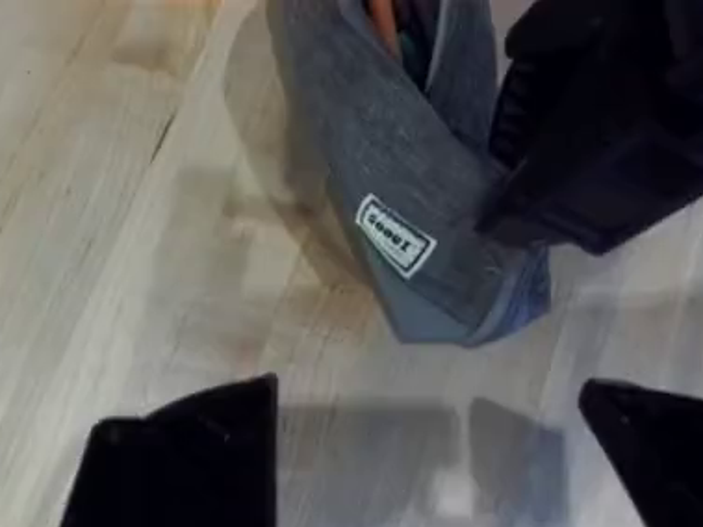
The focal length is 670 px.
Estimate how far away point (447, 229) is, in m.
0.272
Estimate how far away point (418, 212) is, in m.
0.277
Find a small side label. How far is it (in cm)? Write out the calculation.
Pixel: (401, 242)
Opposite edges: (357, 212), (424, 261)
Span in the image = sqrt((424 - 357)**2 + (261 - 212)**2) = 83 px
Physical span ~ 3.7 cm
Distance = focal length * physical span / span in the image = 670 * 3.7 / 83 = 29.9 cm
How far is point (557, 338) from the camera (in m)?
0.338
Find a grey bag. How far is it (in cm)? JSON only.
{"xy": [397, 130], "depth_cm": 27.1}
